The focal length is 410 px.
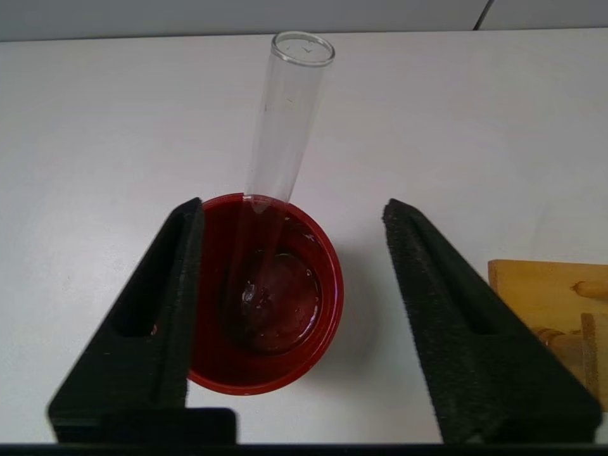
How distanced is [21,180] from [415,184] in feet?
0.917

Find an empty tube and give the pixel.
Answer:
[286, 120]

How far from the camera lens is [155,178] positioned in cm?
27.9

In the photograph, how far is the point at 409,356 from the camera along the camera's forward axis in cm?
24.8

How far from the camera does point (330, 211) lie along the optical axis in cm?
26.9

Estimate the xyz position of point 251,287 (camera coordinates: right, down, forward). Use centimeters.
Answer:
(-3.3, 3.7, 25.1)

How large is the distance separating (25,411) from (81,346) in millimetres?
54

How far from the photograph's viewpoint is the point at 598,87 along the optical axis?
11.03 inches

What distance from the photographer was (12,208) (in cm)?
27.5

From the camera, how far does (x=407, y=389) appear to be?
0.244 meters

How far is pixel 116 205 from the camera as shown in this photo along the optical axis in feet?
0.901

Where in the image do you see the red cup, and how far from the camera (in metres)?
(265, 297), 0.253 metres

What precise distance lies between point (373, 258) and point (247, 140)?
11.6 centimetres

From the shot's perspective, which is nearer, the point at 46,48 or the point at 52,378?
the point at 52,378

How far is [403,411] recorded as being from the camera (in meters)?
0.241

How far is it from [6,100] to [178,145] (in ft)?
0.498

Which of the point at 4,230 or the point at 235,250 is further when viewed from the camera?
the point at 4,230

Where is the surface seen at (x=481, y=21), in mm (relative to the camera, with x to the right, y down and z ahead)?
(117, -137, 282)
